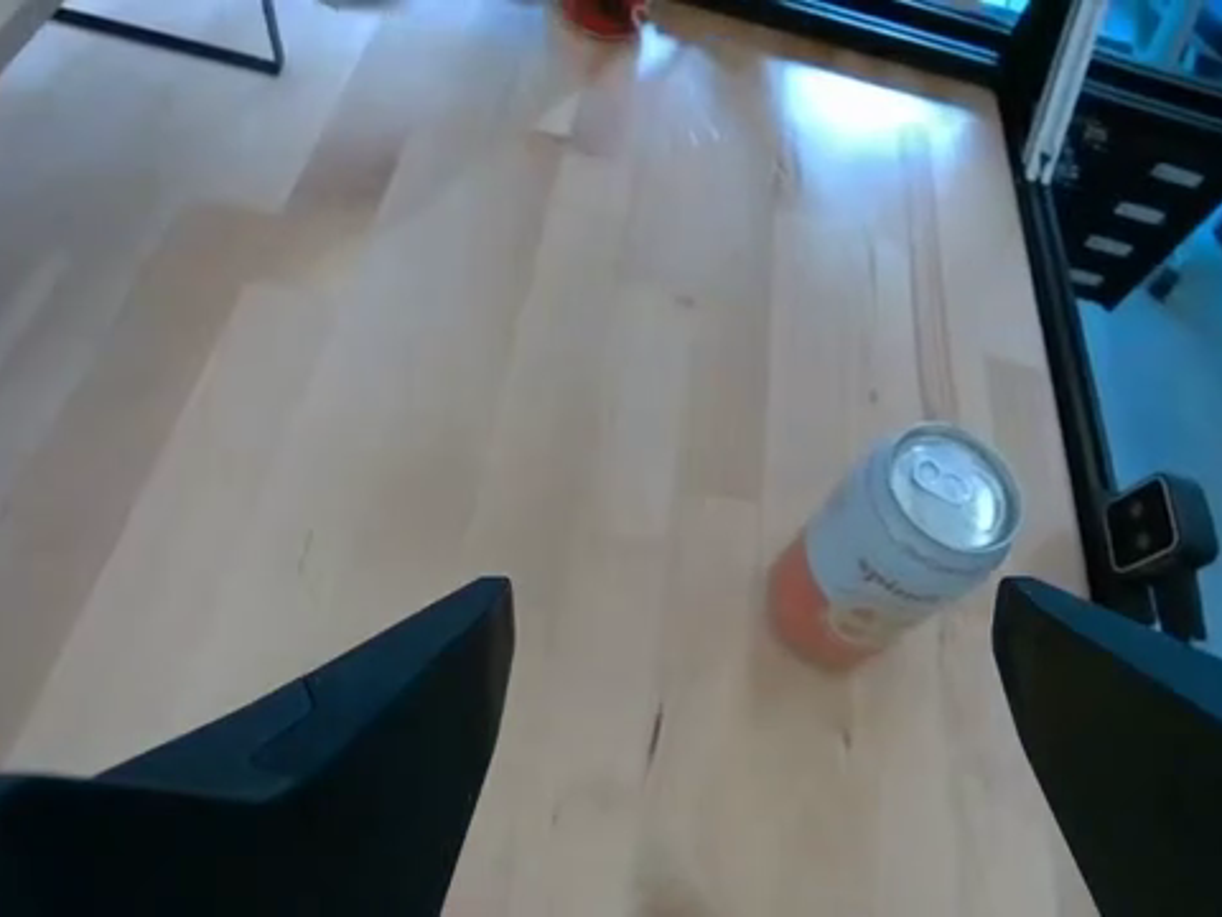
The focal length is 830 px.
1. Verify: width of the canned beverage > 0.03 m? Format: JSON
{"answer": true}
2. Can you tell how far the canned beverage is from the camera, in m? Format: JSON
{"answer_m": 0.296}
